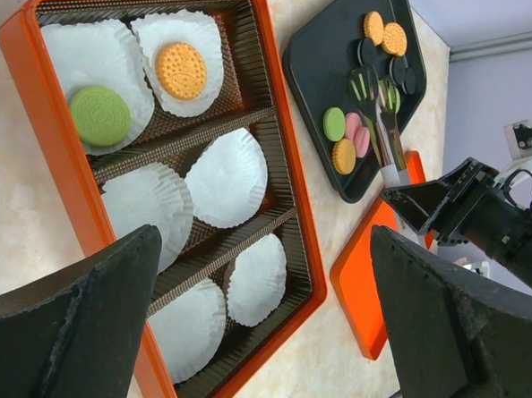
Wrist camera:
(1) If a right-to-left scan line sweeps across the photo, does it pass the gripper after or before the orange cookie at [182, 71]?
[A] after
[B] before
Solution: B
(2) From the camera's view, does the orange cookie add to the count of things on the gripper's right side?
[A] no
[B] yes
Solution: A
